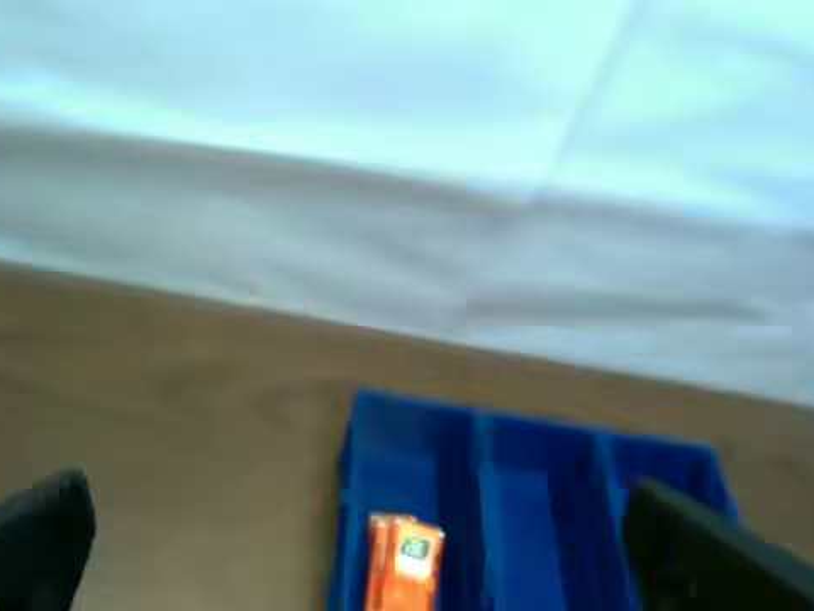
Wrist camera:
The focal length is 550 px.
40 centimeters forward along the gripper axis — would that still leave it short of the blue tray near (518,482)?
No.
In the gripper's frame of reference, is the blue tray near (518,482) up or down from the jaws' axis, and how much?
Move the gripper 27.6 centimeters down.
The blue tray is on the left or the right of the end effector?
Right, that's it.
